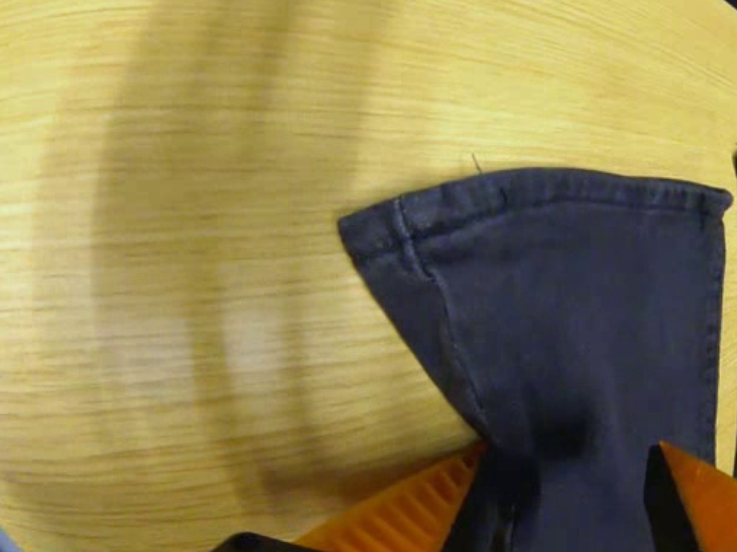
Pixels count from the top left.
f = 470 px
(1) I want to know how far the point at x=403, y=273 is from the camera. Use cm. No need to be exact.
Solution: Around 13 centimeters.
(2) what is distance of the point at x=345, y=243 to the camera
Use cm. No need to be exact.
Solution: Somewhere near 12 centimeters.
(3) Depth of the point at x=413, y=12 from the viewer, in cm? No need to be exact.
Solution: That's 13 centimeters.
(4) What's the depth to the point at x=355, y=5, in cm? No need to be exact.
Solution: 12 centimeters from the camera.
